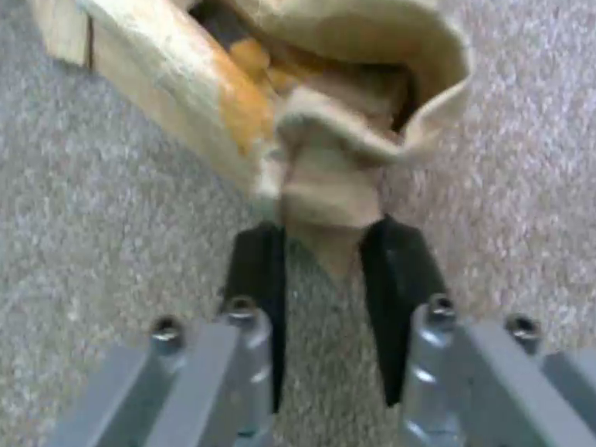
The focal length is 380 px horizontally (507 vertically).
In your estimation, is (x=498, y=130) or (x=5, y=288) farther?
(x=498, y=130)

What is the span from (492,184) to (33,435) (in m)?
0.17

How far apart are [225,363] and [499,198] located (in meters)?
0.12

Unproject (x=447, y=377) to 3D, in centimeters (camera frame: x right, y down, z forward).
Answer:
(3.2, 2.5, 8.1)

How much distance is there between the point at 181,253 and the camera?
12.5 centimetres

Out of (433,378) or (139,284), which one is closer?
(433,378)

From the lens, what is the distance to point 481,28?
157 mm

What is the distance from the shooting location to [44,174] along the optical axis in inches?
5.07

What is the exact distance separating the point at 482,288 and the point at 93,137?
145 millimetres

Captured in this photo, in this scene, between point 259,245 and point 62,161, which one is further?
point 62,161

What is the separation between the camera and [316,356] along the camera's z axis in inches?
4.75

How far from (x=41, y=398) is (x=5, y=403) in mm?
11

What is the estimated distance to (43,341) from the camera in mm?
115

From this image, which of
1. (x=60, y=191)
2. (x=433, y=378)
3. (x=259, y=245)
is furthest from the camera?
(x=60, y=191)

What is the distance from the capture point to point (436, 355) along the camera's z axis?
0.261 feet

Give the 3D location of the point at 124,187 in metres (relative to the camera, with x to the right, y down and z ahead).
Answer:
(-0.061, -0.010, 0.130)

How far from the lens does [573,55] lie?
156mm

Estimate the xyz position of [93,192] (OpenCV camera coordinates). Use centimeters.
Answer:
(-7.1, -0.8, 12.8)

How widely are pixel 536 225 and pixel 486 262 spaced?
22 millimetres

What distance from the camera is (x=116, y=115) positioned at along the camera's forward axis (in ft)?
0.45

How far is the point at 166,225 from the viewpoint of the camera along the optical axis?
12.7 cm

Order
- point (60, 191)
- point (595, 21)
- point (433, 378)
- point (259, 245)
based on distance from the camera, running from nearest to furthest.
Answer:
point (433, 378)
point (259, 245)
point (60, 191)
point (595, 21)

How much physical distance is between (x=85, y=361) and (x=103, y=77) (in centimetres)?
7.9
